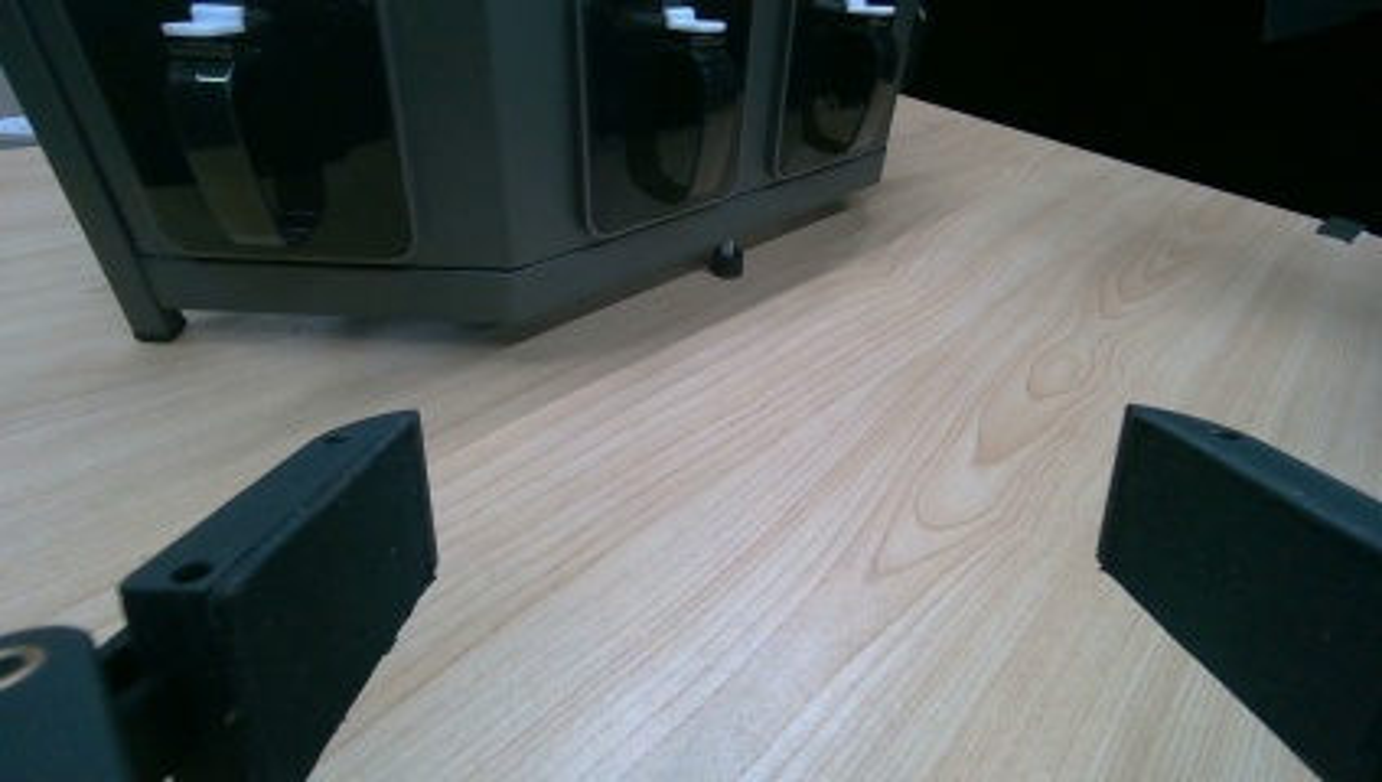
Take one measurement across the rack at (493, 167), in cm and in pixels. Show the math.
True size ≈ 39.6 cm
Opposite edges: (53, 171), (881, 171)
Size in pixels = 881 - 53 = 828 px
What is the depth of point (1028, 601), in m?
0.212
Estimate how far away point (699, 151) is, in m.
0.281
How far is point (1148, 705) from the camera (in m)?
0.187
